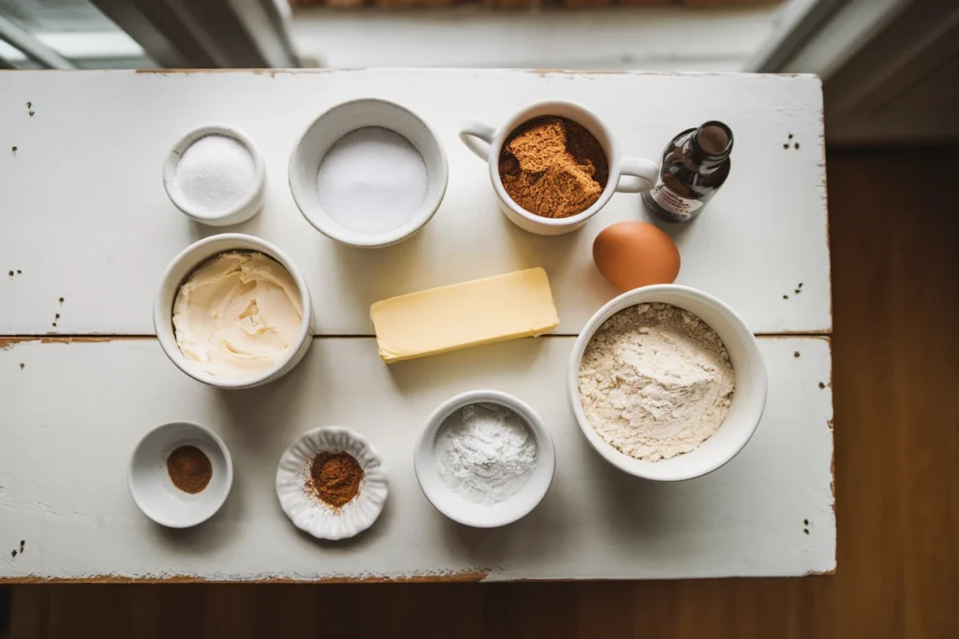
width (the white bowl of cream cheese at (234,312))	0.10m.
the white mug with brown sugar at (550,174) length	0.12m.
the stick of butter overall length	0.12m.
